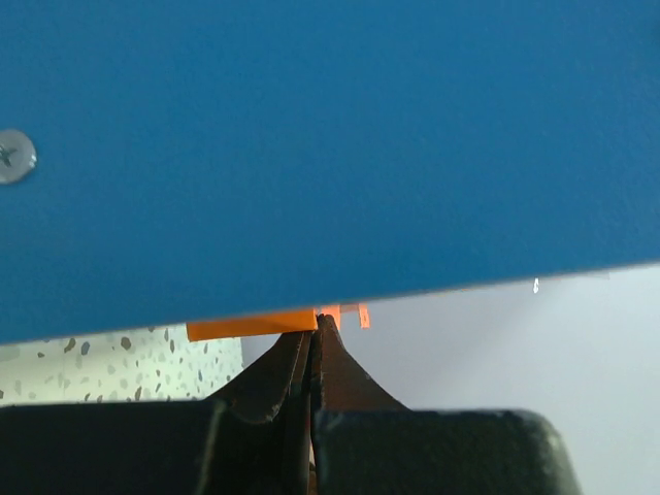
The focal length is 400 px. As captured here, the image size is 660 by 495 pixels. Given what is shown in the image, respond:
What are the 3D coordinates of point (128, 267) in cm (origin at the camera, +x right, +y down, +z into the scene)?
(-3.8, 0.3, 7.2)

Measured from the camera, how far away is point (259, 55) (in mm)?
74

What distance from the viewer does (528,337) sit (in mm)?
851

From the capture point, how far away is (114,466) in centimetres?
3.0

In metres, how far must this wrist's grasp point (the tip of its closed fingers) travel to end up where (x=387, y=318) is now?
0.77

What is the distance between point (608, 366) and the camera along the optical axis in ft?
2.69

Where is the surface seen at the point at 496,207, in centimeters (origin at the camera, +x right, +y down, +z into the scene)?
(2.6, -0.7, 6.5)

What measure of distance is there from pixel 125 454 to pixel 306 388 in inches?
2.12

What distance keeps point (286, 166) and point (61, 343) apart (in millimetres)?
451

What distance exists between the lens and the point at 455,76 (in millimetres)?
68

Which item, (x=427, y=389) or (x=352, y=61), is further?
(x=427, y=389)

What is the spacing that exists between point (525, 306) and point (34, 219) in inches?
36.10

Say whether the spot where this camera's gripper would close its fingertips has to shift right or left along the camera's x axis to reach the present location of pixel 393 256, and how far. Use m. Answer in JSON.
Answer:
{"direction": "right", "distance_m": 0.017}

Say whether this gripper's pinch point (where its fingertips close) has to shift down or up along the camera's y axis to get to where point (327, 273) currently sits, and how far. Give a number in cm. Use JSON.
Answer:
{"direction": "up", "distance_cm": 2.1}

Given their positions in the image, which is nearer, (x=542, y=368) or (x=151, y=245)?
(x=151, y=245)

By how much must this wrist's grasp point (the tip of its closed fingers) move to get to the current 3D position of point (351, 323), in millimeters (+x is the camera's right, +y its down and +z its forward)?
(41, 138, 757)

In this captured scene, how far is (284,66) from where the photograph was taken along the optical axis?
7.3 centimetres

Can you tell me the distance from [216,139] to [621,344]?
99.0 centimetres

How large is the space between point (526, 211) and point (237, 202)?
48mm

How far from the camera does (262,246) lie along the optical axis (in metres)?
0.07

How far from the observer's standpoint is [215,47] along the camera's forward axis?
0.07 m

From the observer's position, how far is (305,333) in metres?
0.12

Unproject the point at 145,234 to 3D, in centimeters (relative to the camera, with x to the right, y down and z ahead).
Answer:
(-3.5, -0.3, 7.2)

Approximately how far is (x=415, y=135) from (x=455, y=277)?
25 mm

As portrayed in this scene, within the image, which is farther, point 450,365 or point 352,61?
point 450,365
